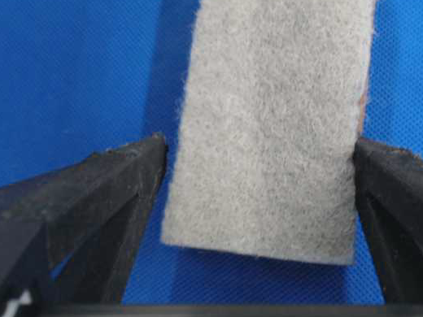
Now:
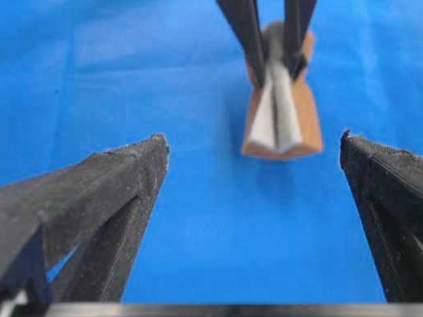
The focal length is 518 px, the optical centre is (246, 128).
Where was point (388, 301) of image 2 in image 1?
on the gripper
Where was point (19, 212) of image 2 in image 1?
on the gripper
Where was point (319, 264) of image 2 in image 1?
out of view
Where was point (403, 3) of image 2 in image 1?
out of view
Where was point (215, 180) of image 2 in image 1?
out of view
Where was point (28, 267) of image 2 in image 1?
on the gripper
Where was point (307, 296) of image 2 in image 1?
out of view
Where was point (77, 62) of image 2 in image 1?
out of view
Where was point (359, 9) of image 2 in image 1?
out of view
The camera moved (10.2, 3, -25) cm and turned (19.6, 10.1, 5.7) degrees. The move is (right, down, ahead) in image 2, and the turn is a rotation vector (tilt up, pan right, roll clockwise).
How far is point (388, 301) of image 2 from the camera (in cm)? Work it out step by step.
Match in image 1: it moves with the camera, so can't triangulate
Estimated depth ≈ 12.8 cm
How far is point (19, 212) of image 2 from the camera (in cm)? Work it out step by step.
Match in image 1: it moves with the camera, so can't triangulate
Estimated depth ≈ 9.6 cm
